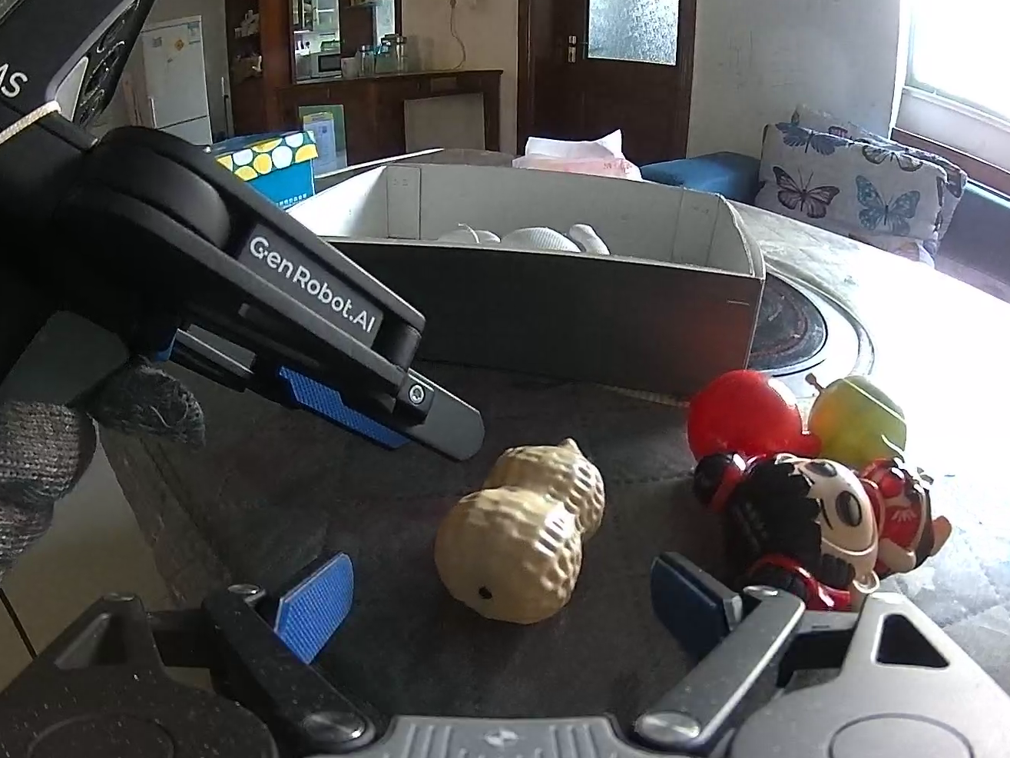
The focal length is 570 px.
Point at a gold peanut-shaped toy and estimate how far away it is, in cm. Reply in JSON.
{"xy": [508, 550], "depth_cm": 15.8}
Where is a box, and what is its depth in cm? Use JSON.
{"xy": [661, 314], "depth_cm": 25.9}
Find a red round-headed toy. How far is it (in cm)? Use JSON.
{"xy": [746, 411], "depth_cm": 20.3}
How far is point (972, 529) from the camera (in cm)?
19.9
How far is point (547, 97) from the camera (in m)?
2.395
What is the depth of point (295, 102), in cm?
246.8
